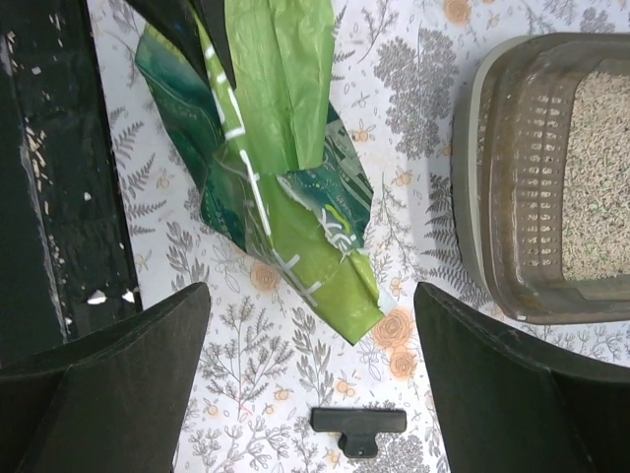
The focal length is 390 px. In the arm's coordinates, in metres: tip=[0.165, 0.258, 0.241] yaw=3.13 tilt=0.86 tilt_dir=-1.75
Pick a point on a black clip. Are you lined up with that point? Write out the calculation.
Black clip: at (359, 426)
Going straight down, the gripper lands at: (294, 276)
Offset right in the image ~ 0.089 m
Offset up in the image ~ -0.174 m
Image right, in the arm's axes = (cos(yaw), sin(yaw)) = (cos(3.13), sin(3.13)) = (-1.000, 0.012)
Image up, in the arm's axes = (-sin(yaw), cos(yaw)) = (-0.012, -1.000)
Move = offset right * image right + offset up * image up = 0.089 * (-1.000, 0.012) + (-0.174) * (-0.012, -1.000) = (-0.087, 0.175) m
Target = tip + move = (0.165, 0.258) + (-0.087, 0.175) = (0.078, 0.433) m
Distance to move = sqrt((-0.087)**2 + 0.175**2) = 0.195 m
Lined up (within 0.02 m)? 0.195 >= 0.02, so no
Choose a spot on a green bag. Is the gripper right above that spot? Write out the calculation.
Green bag: at (285, 189)
Going straight down, the gripper lands at: (294, 276)
Offset right in the image ~ -0.003 m
Offset up in the image ~ 0.046 m
Image right, in the arm's axes = (cos(yaw), sin(yaw)) = (cos(3.13), sin(3.13)) = (-1.000, 0.012)
Image up, in the arm's axes = (-sin(yaw), cos(yaw)) = (-0.012, -1.000)
Move = offset right * image right + offset up * image up = -0.003 * (-1.000, 0.012) + 0.046 * (-0.012, -1.000) = (0.002, -0.046) m
Target = tip + move = (0.165, 0.258) + (0.002, -0.046) = (0.167, 0.212) m
Distance to move = sqrt(0.002**2 + (-0.046)**2) = 0.046 m
Lined up (within 0.02 m)? 0.046 >= 0.02, so no
